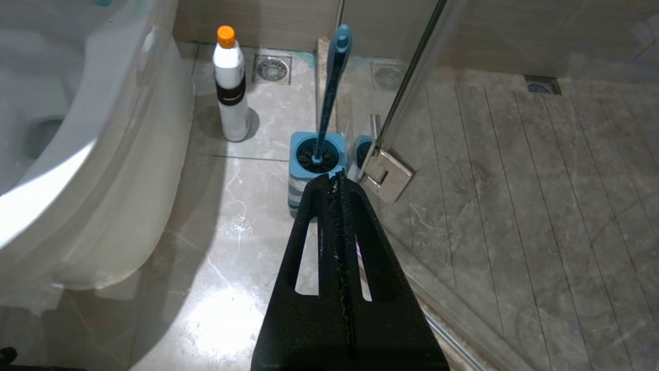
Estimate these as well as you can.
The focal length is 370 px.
**Question:** Does the toilet bowl seen at [63, 95] or the square floor drain seen at [270, 71] sit farther from the camera?
(A) the square floor drain
(B) the toilet bowl
**Answer:** (A) the square floor drain

**Question:** Could you tell me the width of the cleaner seen at [228, 58]?
(A) 55 mm
(B) 101 mm
(C) 185 mm
(D) 339 mm
**Answer:** (A) 55 mm

**Question:** Calculate the distance from the square floor drain seen at [270, 71] to the toilet bowl seen at [63, 95].
(A) 513 mm
(B) 750 mm
**Answer:** (A) 513 mm

**Question:** What's the camera depth reading for the cleaner seen at [228, 58]?
(A) 1222 mm
(B) 650 mm
(C) 346 mm
**Answer:** (B) 650 mm

